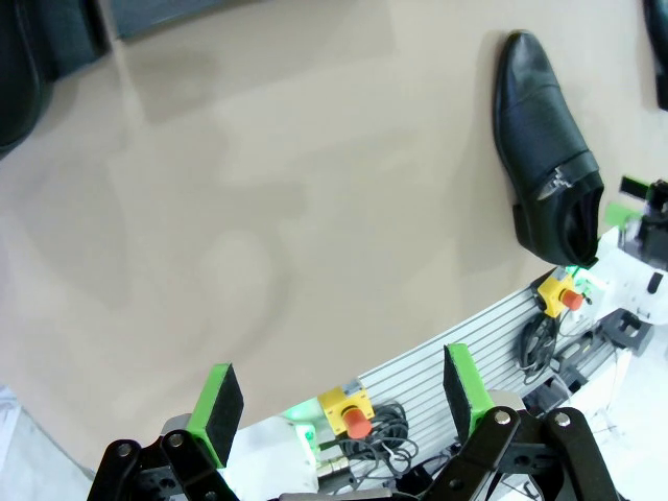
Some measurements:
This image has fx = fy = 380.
(1) Camera distance of the surface at (133, 19)? Roughly is fine. Spell it out.
Solution: seventeen centimetres
(2) Camera distance of the surface at (500, 44)? Roughly is fine. Spell it out.
Solution: thirty-four centimetres
(3) Camera distance of the surface at (383, 388)? Roughly is fine. Spell it out.
Solution: sixty-seven centimetres
(4) Camera distance of the surface at (201, 249)? Roughly is fine. Spell it out.
Solution: thirty-one centimetres
(5) Camera distance of the surface at (621, 361)? Roughly is fine. Spell it out.
Solution: ninety centimetres
(6) Camera distance of the surface at (239, 186)? Roughly is fine. Spell it out.
Solution: thirty centimetres
(7) how far the surface at (621, 361) from the surface at (48, 351)
Roughly is fine. Spell it out.
Solution: one hundred thirty-four centimetres
(8) The surface at (48, 351) is how far from the camera? Roughly is fine. Spell it out.
Solution: twenty-eight centimetres
